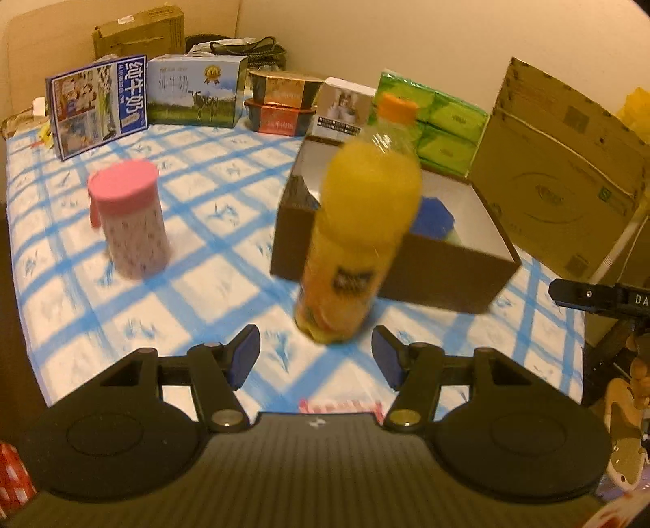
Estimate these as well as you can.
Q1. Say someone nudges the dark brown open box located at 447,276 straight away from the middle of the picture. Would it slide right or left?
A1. right

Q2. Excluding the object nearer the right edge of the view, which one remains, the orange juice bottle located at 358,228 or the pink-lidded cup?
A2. the pink-lidded cup

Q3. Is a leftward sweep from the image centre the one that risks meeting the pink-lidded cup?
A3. yes

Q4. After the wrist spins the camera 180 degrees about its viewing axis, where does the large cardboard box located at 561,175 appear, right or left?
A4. left

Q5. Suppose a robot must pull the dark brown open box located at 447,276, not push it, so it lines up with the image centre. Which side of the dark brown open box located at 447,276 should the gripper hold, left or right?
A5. left

